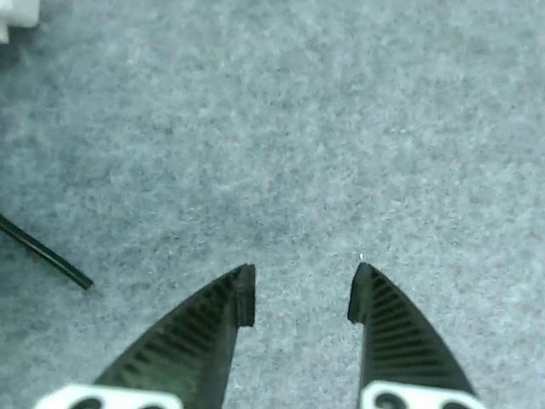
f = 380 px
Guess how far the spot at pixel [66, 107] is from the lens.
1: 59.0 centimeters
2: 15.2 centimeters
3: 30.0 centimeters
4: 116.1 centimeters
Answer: 2
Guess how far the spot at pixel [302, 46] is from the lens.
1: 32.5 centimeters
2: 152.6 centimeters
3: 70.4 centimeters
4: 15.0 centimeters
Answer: 4
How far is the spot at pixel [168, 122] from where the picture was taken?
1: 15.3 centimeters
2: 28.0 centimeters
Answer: 1
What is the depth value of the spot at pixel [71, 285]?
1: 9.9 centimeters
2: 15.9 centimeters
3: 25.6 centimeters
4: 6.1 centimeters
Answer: 2
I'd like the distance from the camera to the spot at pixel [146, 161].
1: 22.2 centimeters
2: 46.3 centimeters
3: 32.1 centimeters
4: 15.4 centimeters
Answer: 4
